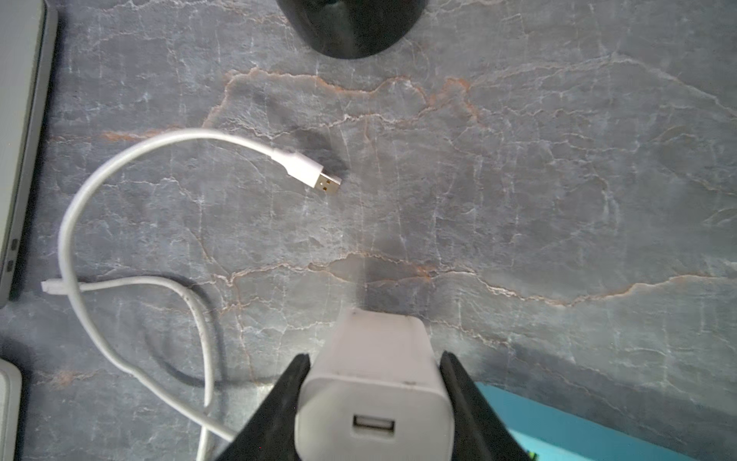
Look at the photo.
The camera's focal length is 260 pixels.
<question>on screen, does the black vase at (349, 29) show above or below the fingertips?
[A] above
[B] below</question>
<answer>A</answer>
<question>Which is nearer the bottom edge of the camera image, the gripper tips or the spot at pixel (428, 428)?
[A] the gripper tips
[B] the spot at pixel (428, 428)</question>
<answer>B</answer>
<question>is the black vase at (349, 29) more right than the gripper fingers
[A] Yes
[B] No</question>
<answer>B</answer>
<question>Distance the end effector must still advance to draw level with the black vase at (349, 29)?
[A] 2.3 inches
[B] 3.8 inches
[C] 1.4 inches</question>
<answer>B</answer>
